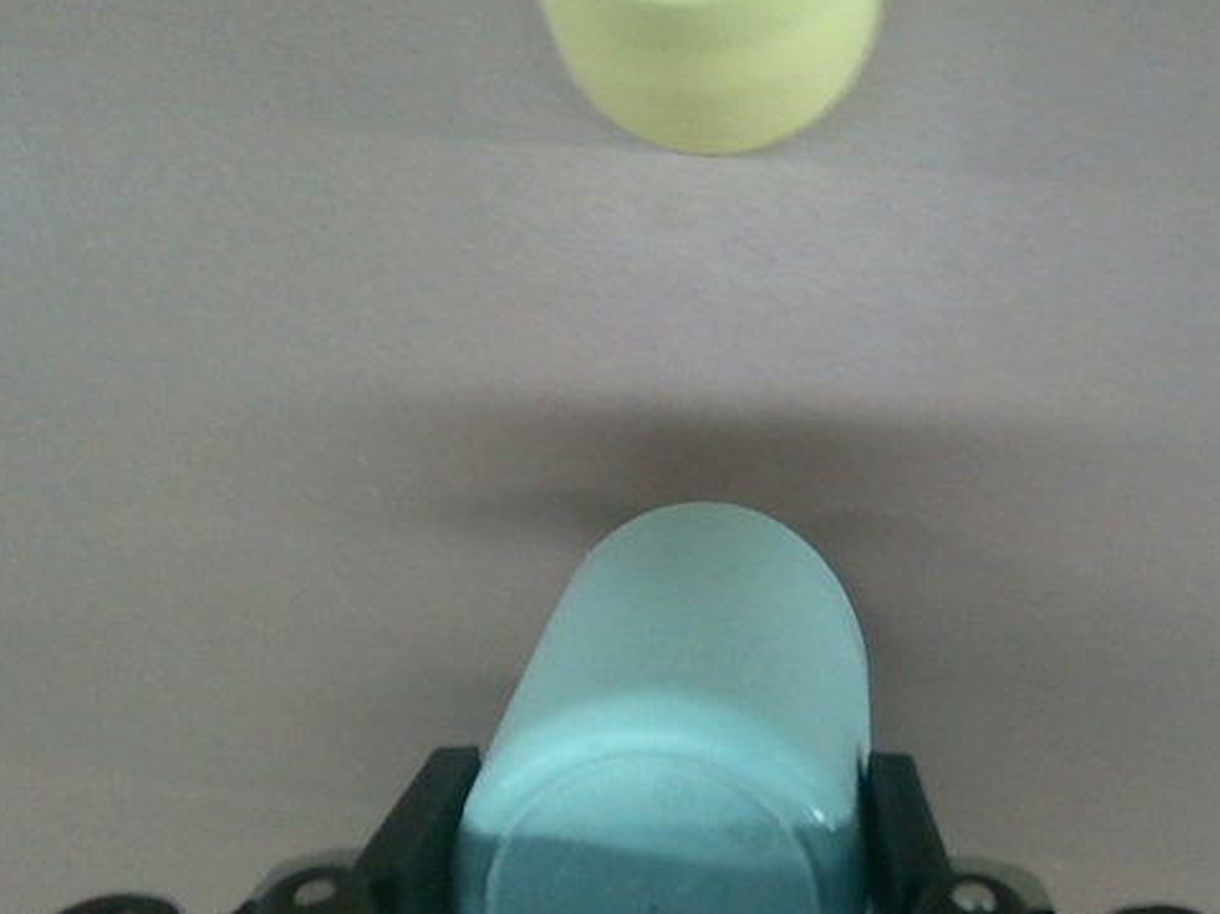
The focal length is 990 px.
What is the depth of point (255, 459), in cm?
23.8
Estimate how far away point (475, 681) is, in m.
0.243
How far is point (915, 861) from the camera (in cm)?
12.3
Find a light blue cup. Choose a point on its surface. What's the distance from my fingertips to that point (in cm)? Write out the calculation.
Where the fingertips would meet: pixel (680, 803), depth ≈ 16.4 cm
Light blue cup: pixel (663, 861), depth ≈ 12.7 cm
Ahead = object depth − fingertip depth = 12.7 − 16.4 = -3.7 cm
Right of the fingertips ≈ 0.0 cm
Down from the fingertips ≈ -0.6 cm
Distance = √(ahead² + right² + down²) = √((-3.7)² + 0.0² + (-0.6)²) = 3.7 cm
